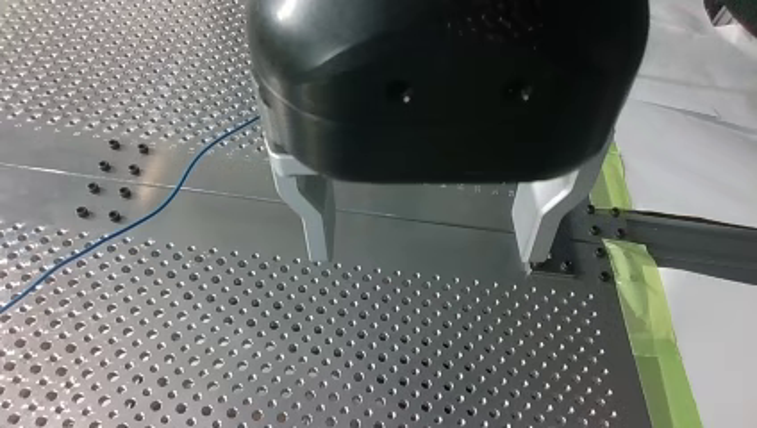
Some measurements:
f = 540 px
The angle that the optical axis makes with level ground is 52°.
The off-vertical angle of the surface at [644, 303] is 84°.
